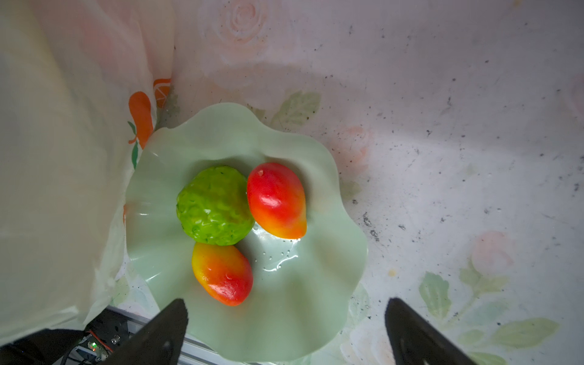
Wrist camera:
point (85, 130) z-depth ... 0.10 m
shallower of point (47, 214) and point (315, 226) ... Point (47, 214)
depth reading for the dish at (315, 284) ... 0.20 m
